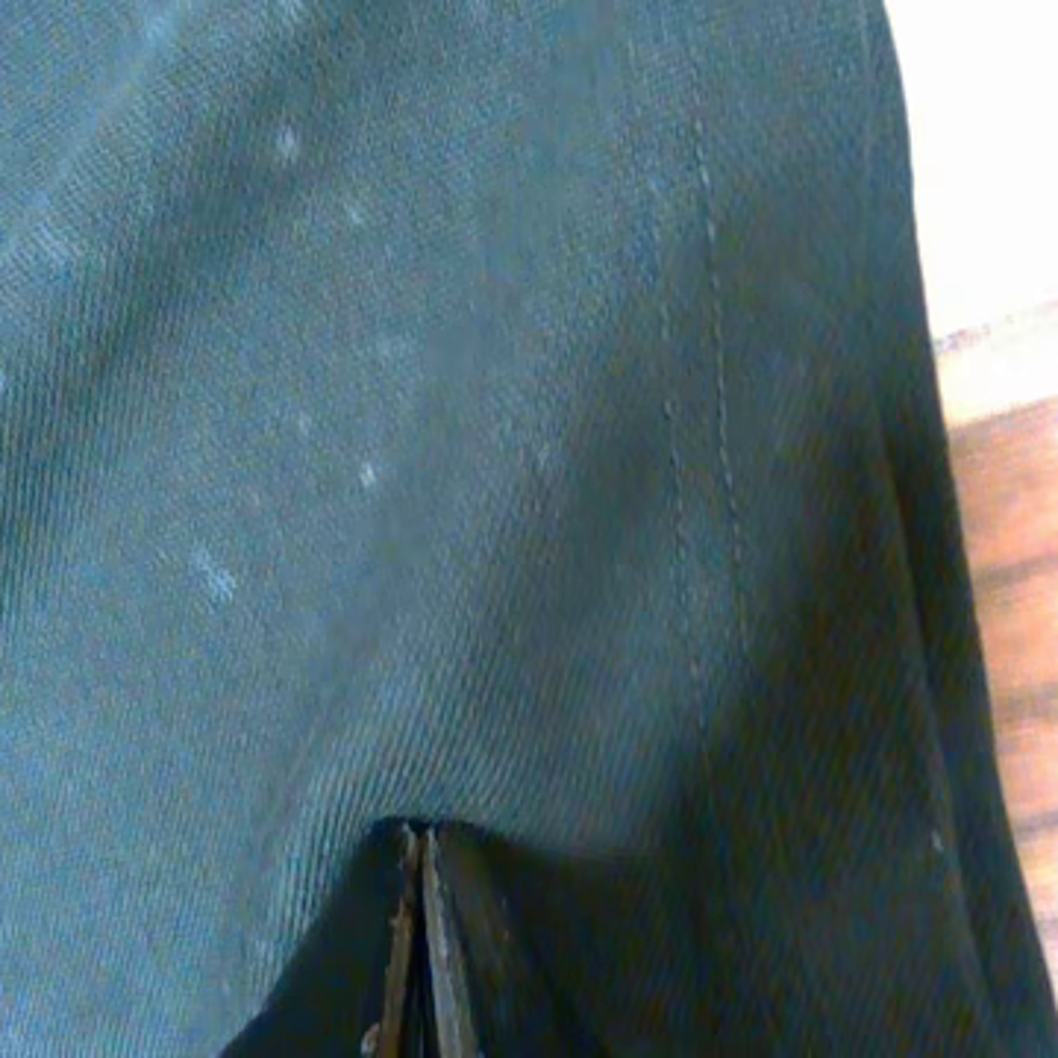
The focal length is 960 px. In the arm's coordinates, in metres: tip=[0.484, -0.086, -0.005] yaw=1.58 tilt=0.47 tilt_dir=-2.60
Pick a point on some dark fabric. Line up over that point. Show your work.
Dark fabric: at (213, 415)
Where the gripper would land: (415, 875)
Error right in the image ≈ -0.023 m
Error up in the image ≈ 0.046 m
Image right, in the arm's axes = (cos(yaw), sin(yaw)) = (cos(1.58), sin(1.58)) = (-0.009, 1.000)
Image up, in the arm's axes = (-sin(yaw), cos(yaw)) = (-1.000, -0.009)
Move = error right * image right + error up * image up = -0.023 * (-0.009, 1.000) + 0.046 * (-1.000, -0.009) = (-0.046, -0.023) m
New position = tip + move = (0.484, -0.086) + (-0.046, -0.023) = (0.438, -0.109) m
Length of the move = sqrt((-0.046)^2 + (-0.023)^2) = 0.051 m
Lined up already (within 0.02 m)? 0.051 >= 0.02, so no
